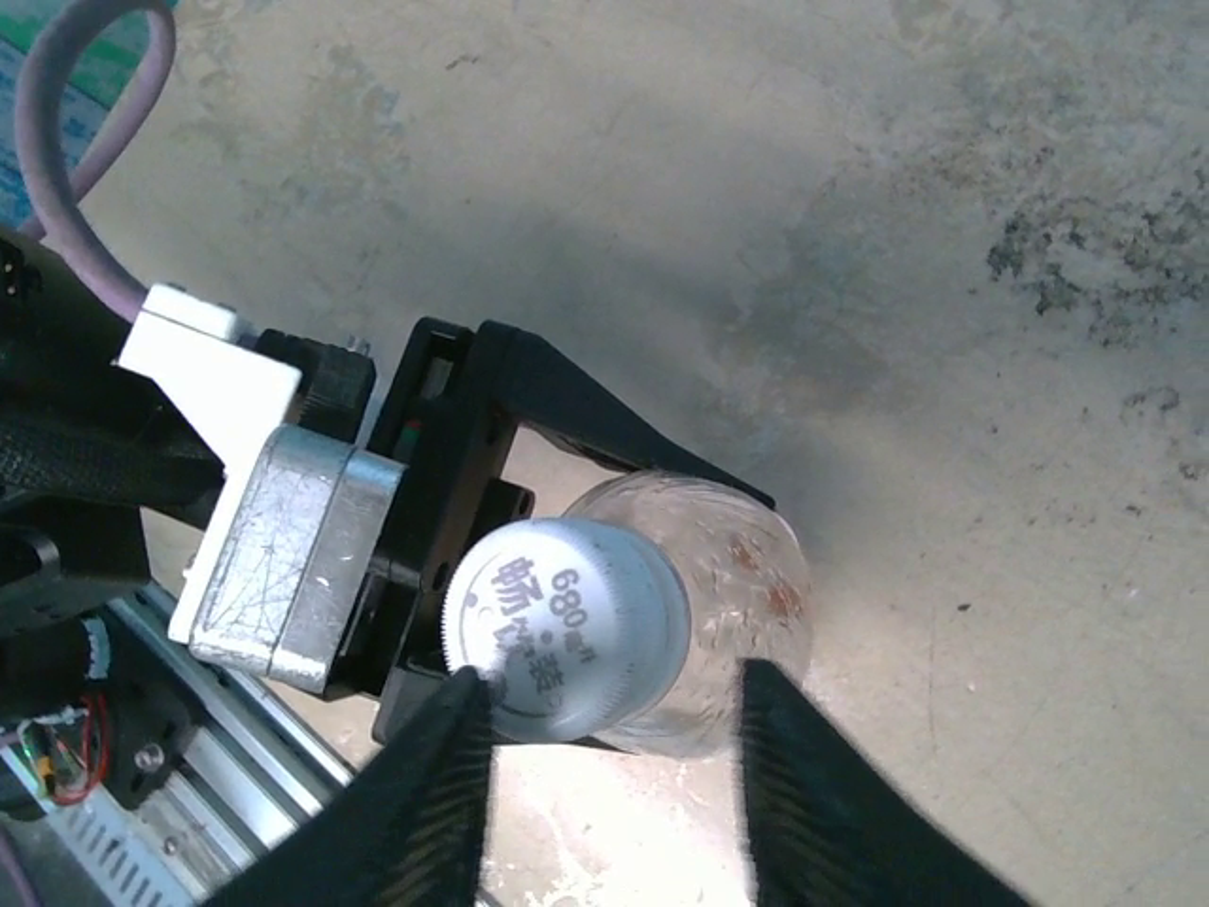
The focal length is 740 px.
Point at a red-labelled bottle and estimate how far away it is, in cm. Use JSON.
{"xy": [737, 567], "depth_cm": 18.2}
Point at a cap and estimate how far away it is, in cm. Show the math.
Pixel: (563, 633)
Endpoints: (444, 635), (689, 623)
Size in the image = √((689 - 444)² + (635 - 623)²) = 245 px
Physical size ≈ 3.5 cm
Distance = focal length × physical size / size in the image = 740 × 3.5 / 245 = 10.6 cm
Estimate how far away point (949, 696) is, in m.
0.313
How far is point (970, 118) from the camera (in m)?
0.354
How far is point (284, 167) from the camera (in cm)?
48.0
